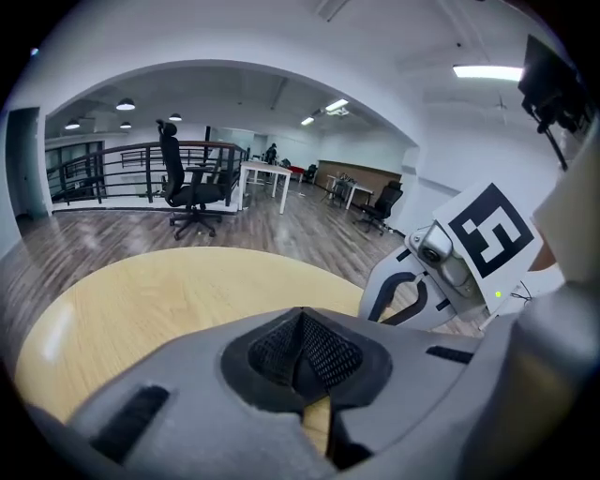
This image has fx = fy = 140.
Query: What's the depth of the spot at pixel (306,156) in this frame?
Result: 5.54 m
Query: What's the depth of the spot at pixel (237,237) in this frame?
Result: 1.53 m
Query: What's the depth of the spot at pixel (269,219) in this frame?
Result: 2.17 m
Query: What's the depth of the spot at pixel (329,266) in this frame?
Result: 1.49 m
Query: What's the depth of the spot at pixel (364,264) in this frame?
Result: 1.66 m
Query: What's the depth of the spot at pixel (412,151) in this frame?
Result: 2.41 m
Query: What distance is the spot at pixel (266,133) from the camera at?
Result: 4.74 m
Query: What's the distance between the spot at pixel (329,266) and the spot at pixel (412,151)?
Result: 3.31 m
